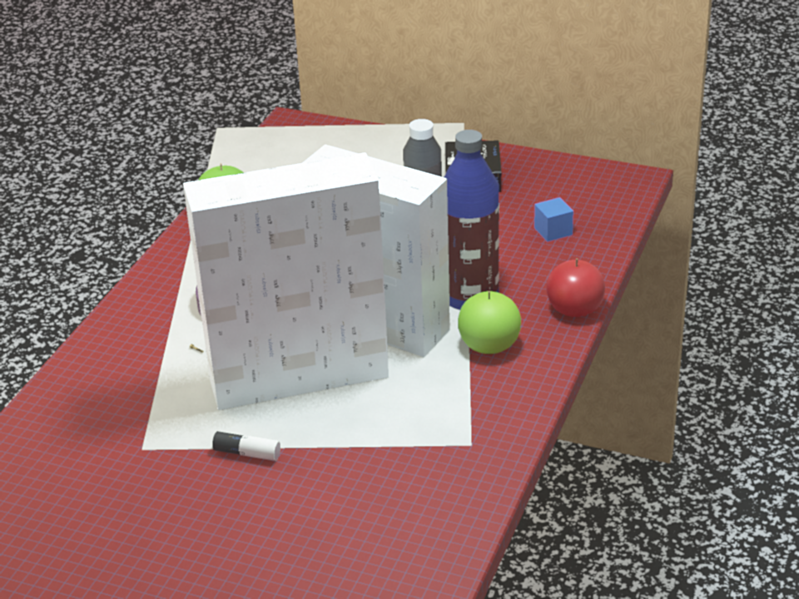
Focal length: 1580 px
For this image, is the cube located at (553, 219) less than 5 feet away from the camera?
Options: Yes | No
No

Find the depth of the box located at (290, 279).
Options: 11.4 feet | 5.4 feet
5.4 feet

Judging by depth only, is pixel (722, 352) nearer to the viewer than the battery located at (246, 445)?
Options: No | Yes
No

